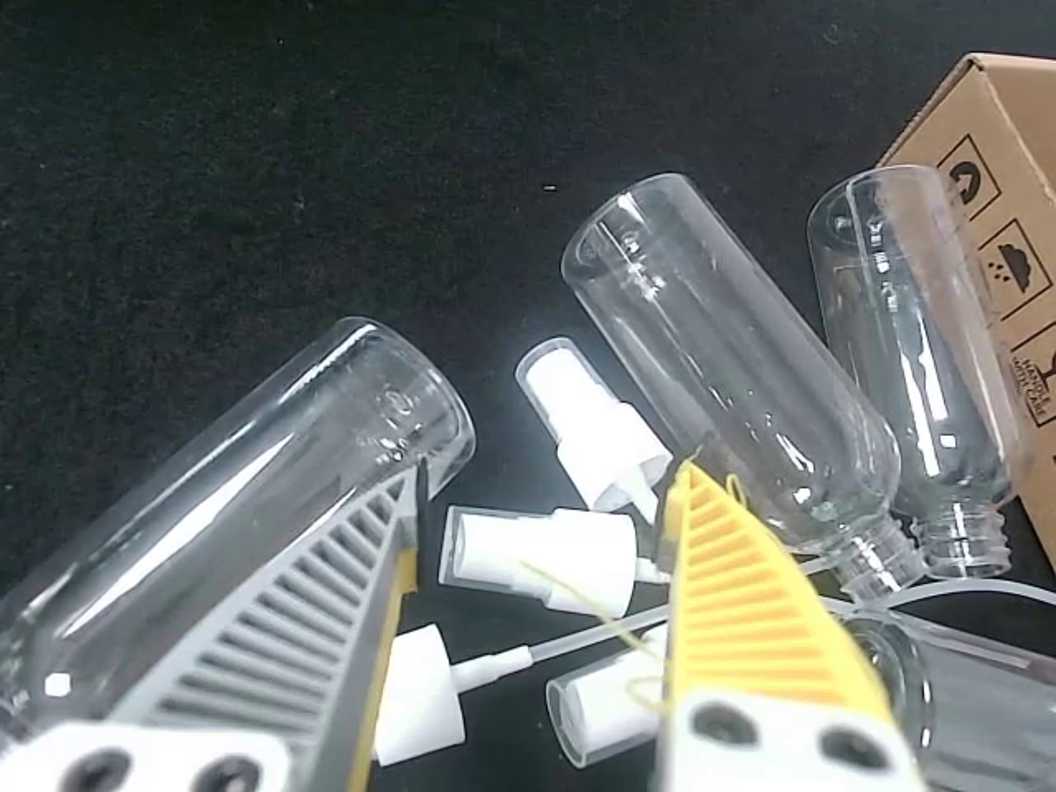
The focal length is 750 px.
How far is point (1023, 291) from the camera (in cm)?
20.8
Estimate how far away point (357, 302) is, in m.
0.210
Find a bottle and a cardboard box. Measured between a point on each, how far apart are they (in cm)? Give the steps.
Bottle: pixel (749, 395), depth ≈ 17.6 cm
Cardboard box: pixel (984, 131), depth ≈ 21.5 cm
Offset in the image plane ≈ 10.9 cm
Depth offset = 21.5 - 17.6 = 3.9 cm
Straight-line distance = sqrt(offset in the image plane^2 + depth offset^2) = sqrt(10.9^2 + 3.9^2) = 11.6 cm
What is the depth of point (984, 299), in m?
0.203
